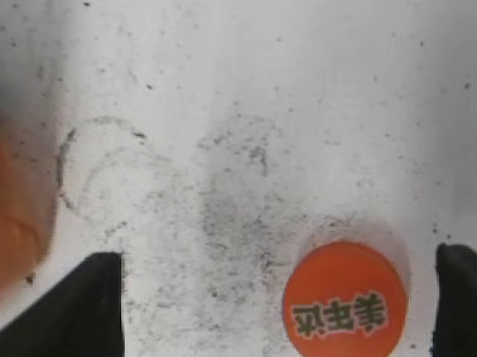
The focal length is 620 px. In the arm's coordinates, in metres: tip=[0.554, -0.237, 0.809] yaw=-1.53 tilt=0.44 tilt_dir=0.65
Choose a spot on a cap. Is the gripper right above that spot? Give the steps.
Cap: at (345, 308)
Going straight down, the gripper lands at: (301, 274)
Offset right in the picture: about 0.010 m
Offset up in the picture: about -0.006 m
Picture right, in the arm's axes = (cos(yaw), sin(yaw)) = (cos(-1.53), sin(-1.53)) = (0.041, -0.999)
Picture up, in the arm's axes = (-sin(yaw), cos(yaw)) = (0.999, 0.041)
Move = offset right * picture right + offset up * picture up = 0.010 * (0.041, -0.999) + (-0.006) * (0.999, 0.041) = (-0.006, -0.010) m
New position = tip + move = (0.554, -0.237) + (-0.006, -0.010) = (0.548, -0.247) m
Distance to move = sqrt((-0.006)^2 + (-0.010)^2) = 0.012 m
Lined up (within 0.02 m)? 0.012 < 0.02, so yes
